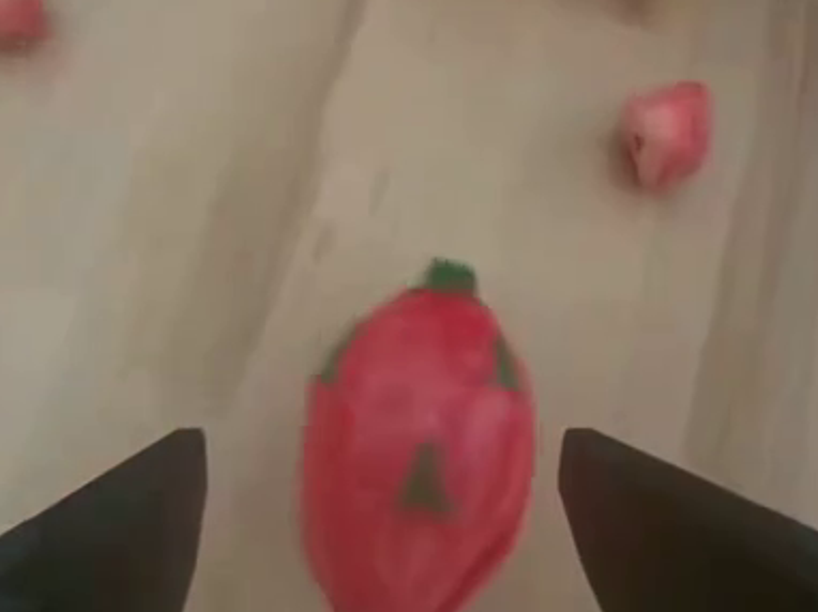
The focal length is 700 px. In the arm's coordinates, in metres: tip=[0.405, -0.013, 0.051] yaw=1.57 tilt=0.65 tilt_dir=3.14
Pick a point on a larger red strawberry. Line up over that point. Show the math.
Larger red strawberry: at (416, 476)
Where the gripper would land: (390, 459)
Gap right in the picture ≈ 0.005 m
Gap up in the picture ≈ -0.003 m
Picture right, in the arm's axes = (cos(yaw), sin(yaw)) = (cos(1.57), sin(1.57)) = (0.001, 1.000)
Picture up, in the arm's axes = (-sin(yaw), cos(yaw)) = (-1.000, 0.001)
Move = gap right × picture right + gap up × picture up = 0.005 × (0.001, 1.000) + (-0.003) × (-1.000, 0.001) = (0.003, 0.005) m
Goal = tip + move = (0.405, -0.013) + (0.003, 0.005) = (0.408, -0.008) m
Distance to move = √(0.003² + 0.005²) = 0.006 m
Lined up already (within 0.02 m)? 0.006 < 0.02, so yes
